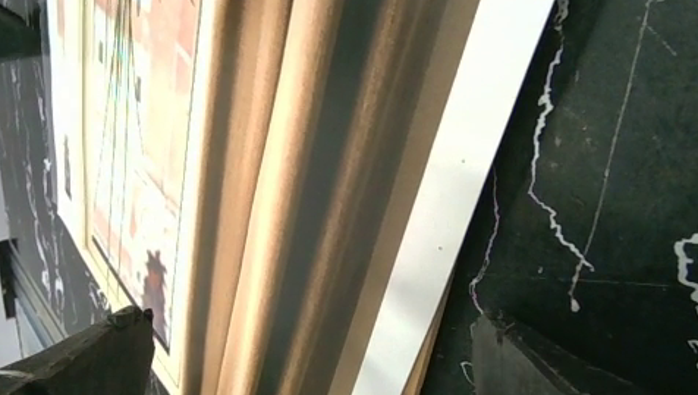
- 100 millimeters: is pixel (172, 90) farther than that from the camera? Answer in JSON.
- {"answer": true}
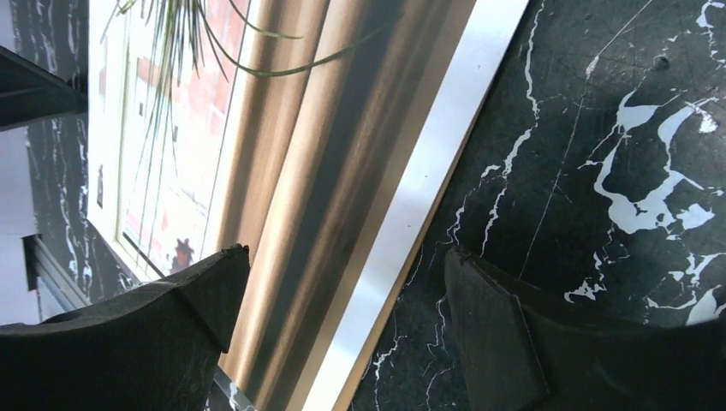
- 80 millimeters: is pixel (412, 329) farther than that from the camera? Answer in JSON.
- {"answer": true}
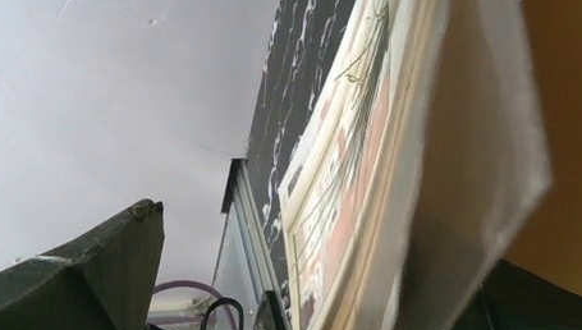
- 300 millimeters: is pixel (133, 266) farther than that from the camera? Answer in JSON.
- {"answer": false}
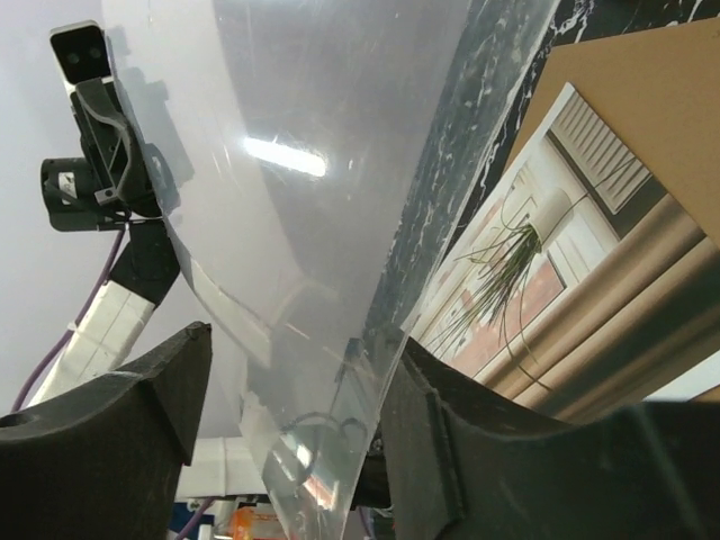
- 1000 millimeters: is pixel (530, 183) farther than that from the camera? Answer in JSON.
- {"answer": false}
